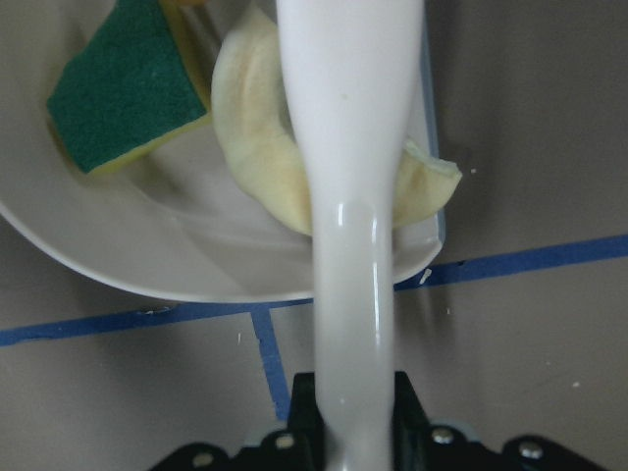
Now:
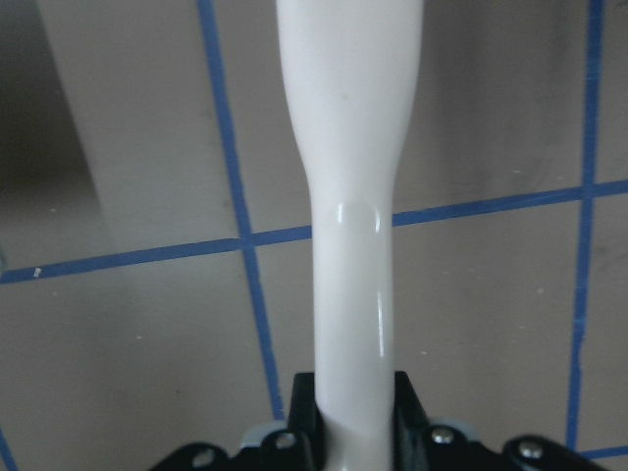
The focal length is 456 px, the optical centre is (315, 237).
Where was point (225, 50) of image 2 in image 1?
out of view
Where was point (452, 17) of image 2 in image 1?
out of view
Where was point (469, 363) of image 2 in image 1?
out of view
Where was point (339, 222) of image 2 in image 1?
moved
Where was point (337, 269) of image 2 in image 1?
moved
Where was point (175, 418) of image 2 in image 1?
out of view
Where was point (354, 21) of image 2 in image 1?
moved
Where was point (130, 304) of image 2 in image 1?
[573, 328]
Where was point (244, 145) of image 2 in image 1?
out of view
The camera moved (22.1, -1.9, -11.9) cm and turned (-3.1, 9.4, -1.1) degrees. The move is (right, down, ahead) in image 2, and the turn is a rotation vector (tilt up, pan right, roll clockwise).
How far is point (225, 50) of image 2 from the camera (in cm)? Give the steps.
Same point in image 1: out of view, so can't triangulate
Estimated depth ≈ 28.8 cm
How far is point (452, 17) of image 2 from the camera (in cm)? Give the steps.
Same point in image 1: out of view, so can't triangulate
Estimated depth ≈ 28.4 cm
